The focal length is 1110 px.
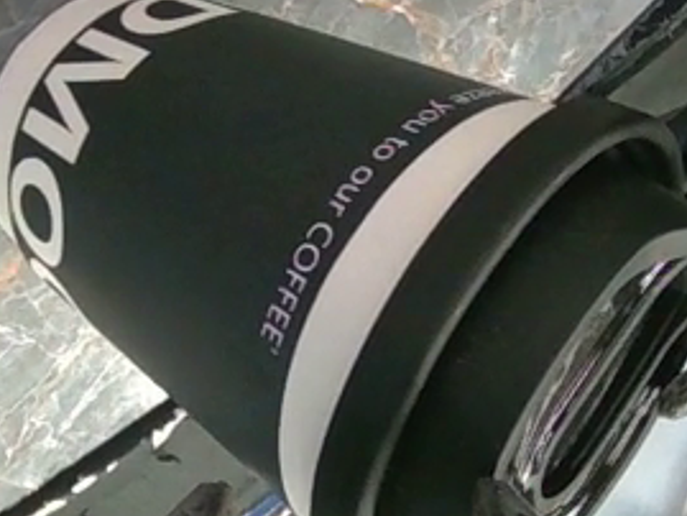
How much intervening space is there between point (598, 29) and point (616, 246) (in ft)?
0.81

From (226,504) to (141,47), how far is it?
94mm

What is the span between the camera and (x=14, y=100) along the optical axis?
0.674 feet

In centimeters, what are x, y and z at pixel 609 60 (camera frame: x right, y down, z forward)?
(4.7, -3.5, 19.9)

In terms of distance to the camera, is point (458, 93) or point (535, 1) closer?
point (458, 93)

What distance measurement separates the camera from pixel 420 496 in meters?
0.15

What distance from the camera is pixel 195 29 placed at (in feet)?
0.65

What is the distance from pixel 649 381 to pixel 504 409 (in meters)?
0.05

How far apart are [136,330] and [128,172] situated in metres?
0.03

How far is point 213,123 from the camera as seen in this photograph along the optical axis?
17.6cm

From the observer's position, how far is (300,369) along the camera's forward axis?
0.503ft

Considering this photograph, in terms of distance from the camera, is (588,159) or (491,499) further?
(588,159)

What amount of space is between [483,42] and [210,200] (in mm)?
182

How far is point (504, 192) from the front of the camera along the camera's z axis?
0.483 feet

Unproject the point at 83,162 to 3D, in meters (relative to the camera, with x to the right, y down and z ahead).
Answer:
(-0.044, -0.016, 0.189)

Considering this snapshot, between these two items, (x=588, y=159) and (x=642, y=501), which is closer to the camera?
(x=588, y=159)

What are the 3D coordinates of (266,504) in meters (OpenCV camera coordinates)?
(-0.024, 0.078, 0.346)

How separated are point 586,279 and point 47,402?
154mm

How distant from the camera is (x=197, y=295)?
16.8 cm

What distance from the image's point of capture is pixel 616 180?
0.532ft

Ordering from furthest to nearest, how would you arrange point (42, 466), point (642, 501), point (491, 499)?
point (642, 501) → point (42, 466) → point (491, 499)

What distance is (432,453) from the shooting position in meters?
0.15

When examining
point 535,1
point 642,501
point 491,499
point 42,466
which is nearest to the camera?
point 491,499
